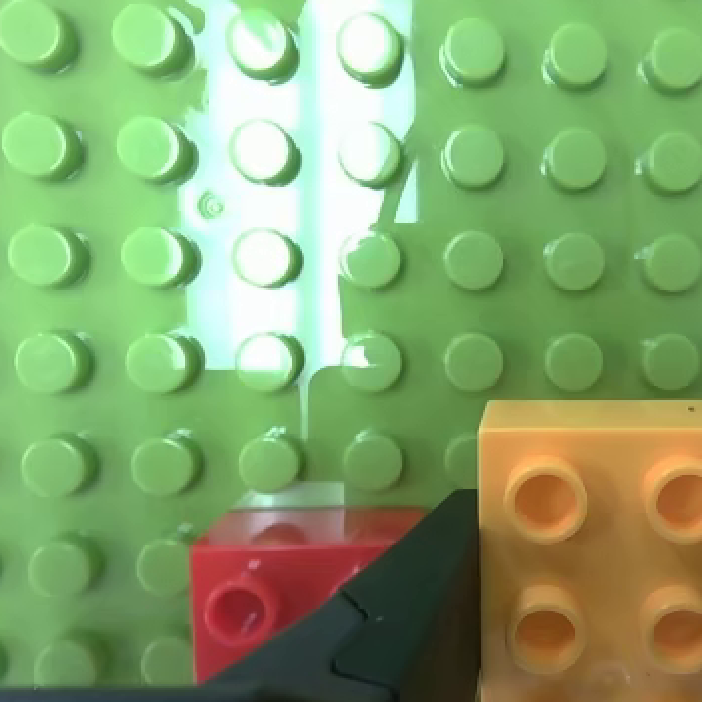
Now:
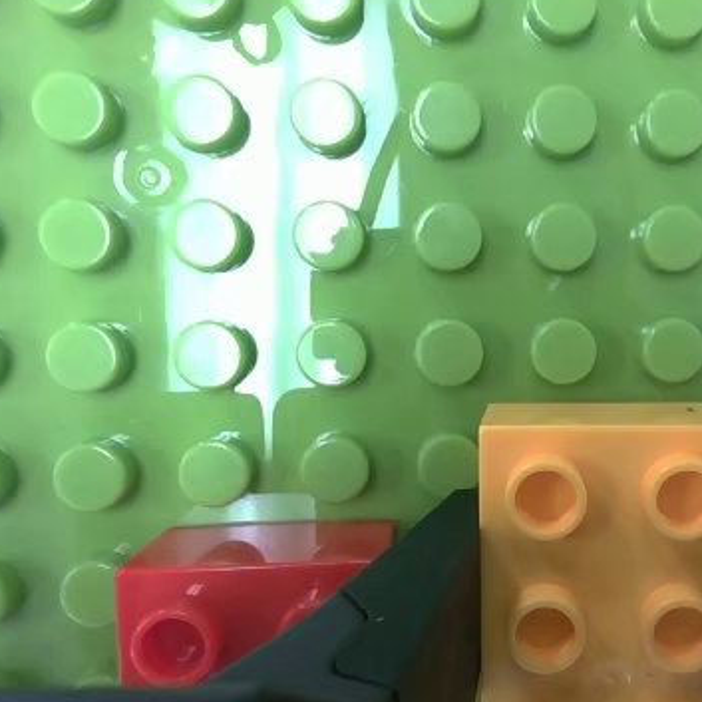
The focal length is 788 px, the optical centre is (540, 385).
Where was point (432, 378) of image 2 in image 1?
[458, 384]
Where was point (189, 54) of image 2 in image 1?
[251, 100]
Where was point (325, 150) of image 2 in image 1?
[366, 183]
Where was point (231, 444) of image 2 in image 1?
[282, 439]
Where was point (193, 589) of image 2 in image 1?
[252, 565]
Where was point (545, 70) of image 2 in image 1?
[561, 114]
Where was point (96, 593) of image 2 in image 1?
[166, 567]
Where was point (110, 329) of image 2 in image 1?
[179, 337]
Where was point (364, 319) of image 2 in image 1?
[400, 331]
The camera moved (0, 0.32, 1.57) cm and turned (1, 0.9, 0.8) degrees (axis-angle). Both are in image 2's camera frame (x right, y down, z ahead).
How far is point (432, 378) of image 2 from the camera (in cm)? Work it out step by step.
Same point in image 1: (458, 384)
Lens distortion: small
With the camera's turn undone = (458, 384) rotated by (-1, -0.9, -0.8) degrees = (446, 399)
Shift in y = 399 - 378 = 21 px
Pixels from centre = 399 - 385 = 14 px
Depth = (focal length * move down - pixels from centre * move ahead) / shift = (788 * 0.32 - 14 * 1.57) / 21 = (252.16 - 21.98) / 21 = 230.18 / 21 = 11.0 cm
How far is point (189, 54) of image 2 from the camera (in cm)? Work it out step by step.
Same point in image 1: (251, 100)
Lens distortion: small
With the camera's turn undone = (251, 100) rotated by (-1, -0.9, -0.8) degrees = (235, 118)
Shift in y = 118 - 54 = 64 px
Pixels from centre = 118 - 385 = -267 px
Depth = (focal length * move down - pixels from centre * move ahead) / shift = (788 * 0.32 - (-267) * 1.57) / 64 = (252.16 - (-419.19)) / 64 = 671.35 / 64 = 10.5 cm
